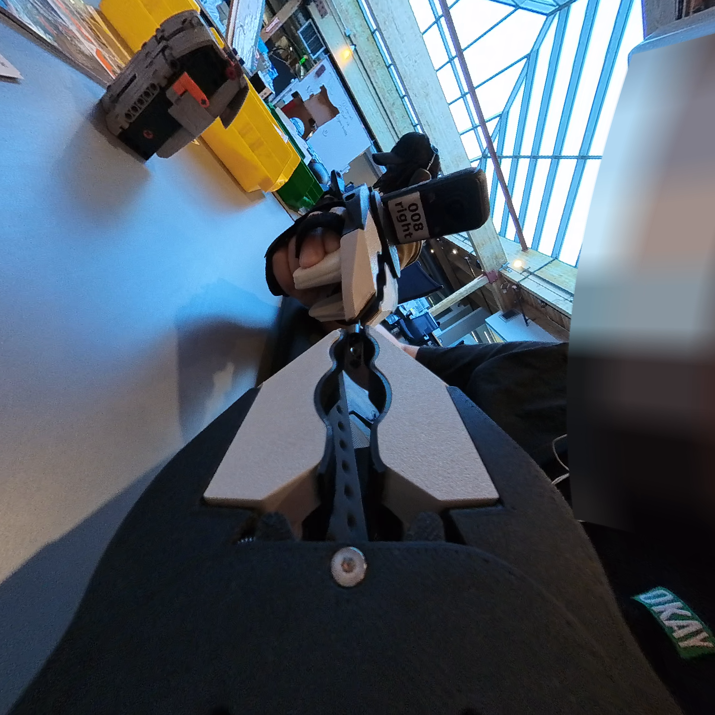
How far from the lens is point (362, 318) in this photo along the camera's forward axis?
163 millimetres

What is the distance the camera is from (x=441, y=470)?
0.229ft

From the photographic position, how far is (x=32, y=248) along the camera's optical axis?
13.8 cm

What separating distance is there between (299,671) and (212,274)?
28.1cm

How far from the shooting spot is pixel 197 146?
0.435 metres

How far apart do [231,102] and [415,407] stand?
338 mm

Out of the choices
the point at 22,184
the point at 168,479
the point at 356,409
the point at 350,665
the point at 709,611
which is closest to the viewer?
the point at 350,665

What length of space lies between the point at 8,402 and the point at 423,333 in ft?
15.819

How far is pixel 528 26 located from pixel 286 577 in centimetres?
778.4

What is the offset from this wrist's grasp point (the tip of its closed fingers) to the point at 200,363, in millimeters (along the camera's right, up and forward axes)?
(-99, -18, 37)

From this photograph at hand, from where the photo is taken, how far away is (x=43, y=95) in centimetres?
20.3

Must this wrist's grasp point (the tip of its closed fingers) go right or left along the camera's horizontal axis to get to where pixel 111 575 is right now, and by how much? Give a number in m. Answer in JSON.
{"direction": "left", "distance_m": 0.043}

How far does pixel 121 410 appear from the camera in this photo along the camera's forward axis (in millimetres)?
132

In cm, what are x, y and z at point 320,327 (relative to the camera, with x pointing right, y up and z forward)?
(-4.5, 3.6, 36.4)

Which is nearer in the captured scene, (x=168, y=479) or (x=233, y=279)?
(x=168, y=479)

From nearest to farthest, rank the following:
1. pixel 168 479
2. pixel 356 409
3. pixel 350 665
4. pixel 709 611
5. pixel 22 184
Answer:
pixel 350 665, pixel 168 479, pixel 22 184, pixel 709 611, pixel 356 409

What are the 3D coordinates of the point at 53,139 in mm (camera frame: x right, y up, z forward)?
(-191, 136, 188)

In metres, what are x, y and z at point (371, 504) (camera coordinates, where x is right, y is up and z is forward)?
(0.013, -0.135, 0.275)

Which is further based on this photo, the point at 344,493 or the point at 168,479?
the point at 344,493

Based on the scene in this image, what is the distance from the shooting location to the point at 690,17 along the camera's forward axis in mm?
1650

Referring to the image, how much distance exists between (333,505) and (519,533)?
15.2 cm

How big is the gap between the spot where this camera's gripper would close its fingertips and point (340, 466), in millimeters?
120

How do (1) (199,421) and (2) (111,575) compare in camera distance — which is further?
(1) (199,421)

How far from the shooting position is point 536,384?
34.8 cm

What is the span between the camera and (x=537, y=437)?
30.3 cm

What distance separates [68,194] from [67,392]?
0.437 feet

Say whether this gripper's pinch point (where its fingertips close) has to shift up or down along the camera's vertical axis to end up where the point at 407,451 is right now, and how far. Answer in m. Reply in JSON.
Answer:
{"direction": "down", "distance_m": 0.038}
